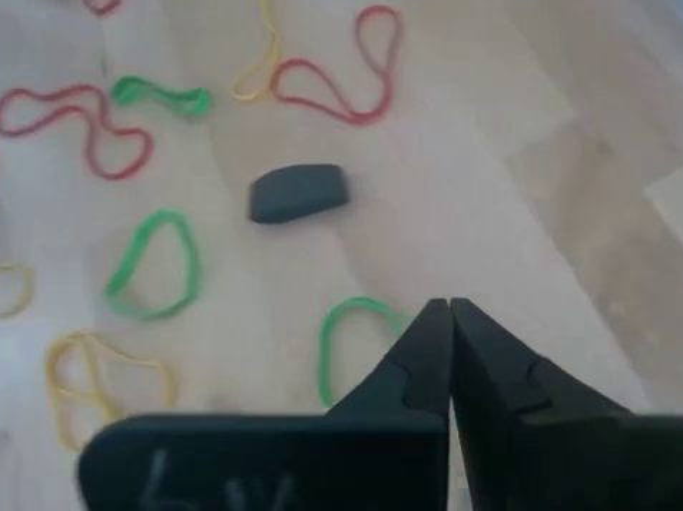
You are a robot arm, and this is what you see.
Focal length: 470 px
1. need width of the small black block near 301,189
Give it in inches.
1.0
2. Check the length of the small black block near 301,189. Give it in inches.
2.0
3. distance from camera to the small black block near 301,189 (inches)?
9.2
